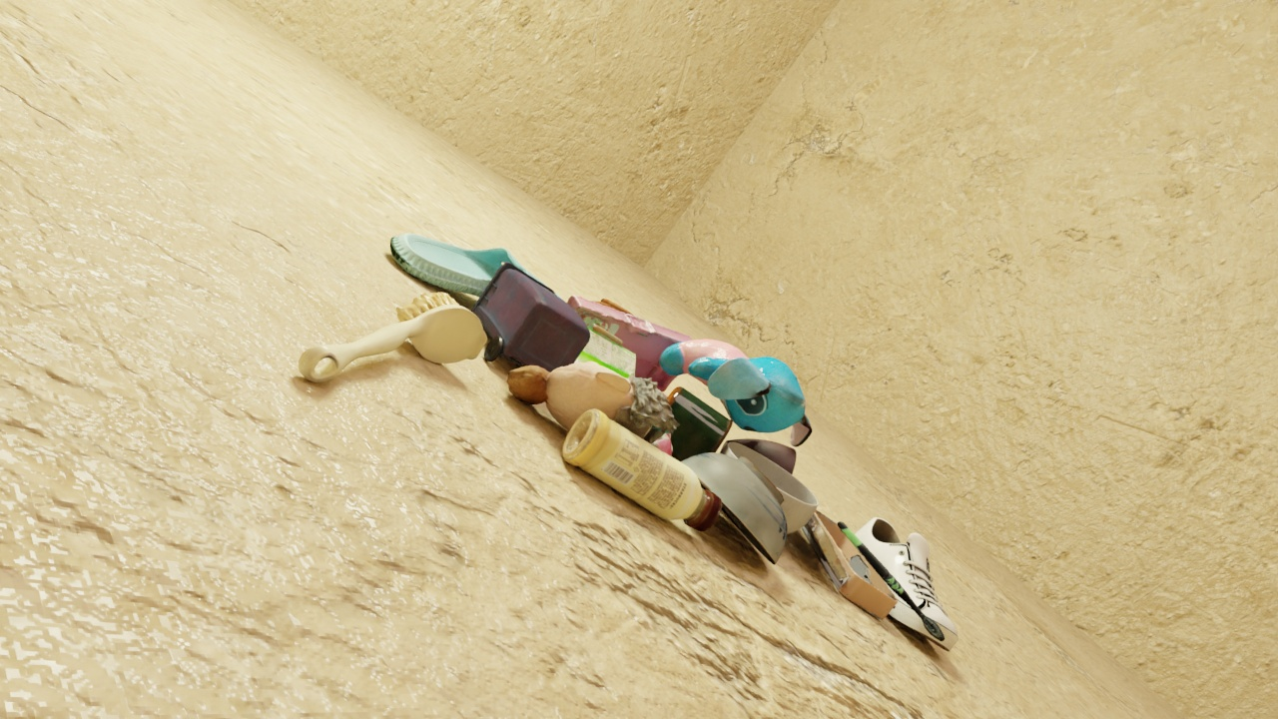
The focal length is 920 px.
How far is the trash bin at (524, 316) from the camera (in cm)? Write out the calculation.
Edges: (478, 298), (574, 362)
True size parallel to the image plane ≈ 13.1 cm
Apparent size = √((574 − 478)² + (362 − 298)²) = 115 px
Distance from the camera = focal length × true size ÷ apparent size = 920 × 13.1 ÷ 115 = 104.8 cm
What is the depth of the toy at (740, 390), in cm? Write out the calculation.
Edges: (659, 363), (804, 407)
True size parallel to the image plane ≈ 19.5 cm
Apparent size = √((804 − 659)² + (407 − 363)²) = 152 px
Distance from the camera = focal length × true size ÷ apparent size = 920 × 19.5 ÷ 152 = 118.0 cm
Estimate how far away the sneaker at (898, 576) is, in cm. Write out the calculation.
Edges: (874, 517), (948, 649)
True size parallel to the image plane ≈ 20.1 cm
Apparent size = √((948 − 874)² + (649 − 517)²) = 151 px
Distance from the camera = focal length × true size ÷ apparent size = 920 × 20.1 ÷ 151 = 122.5 cm
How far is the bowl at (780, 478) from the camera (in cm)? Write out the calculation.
Edges: (731, 440), (802, 527)
True size parallel to the image plane ≈ 13.5 cm
Apparent size = √((802 − 731)² + (527 − 440)²) = 112 px
Distance from the camera = focal length × true size ÷ apparent size = 920 × 13.5 ÷ 112 = 110.9 cm
